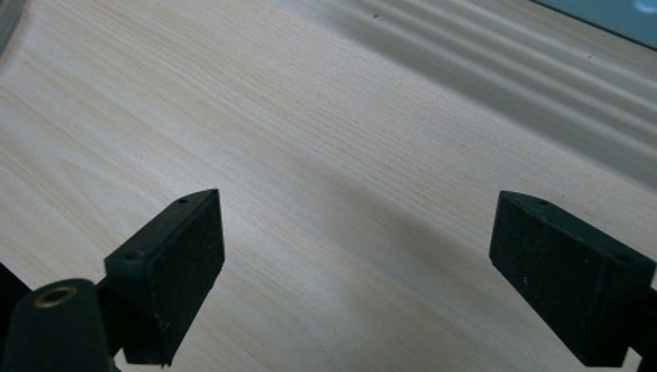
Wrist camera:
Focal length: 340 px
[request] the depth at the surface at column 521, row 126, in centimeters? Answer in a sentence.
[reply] The surface at column 521, row 126 sits 13.3 centimeters from the camera.
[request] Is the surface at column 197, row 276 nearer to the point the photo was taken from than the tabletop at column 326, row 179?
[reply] yep
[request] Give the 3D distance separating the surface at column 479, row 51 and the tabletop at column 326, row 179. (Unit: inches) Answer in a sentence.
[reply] Measured in 3D, the distance from the surface at column 479, row 51 to the tabletop at column 326, row 179 is 3.3 inches.
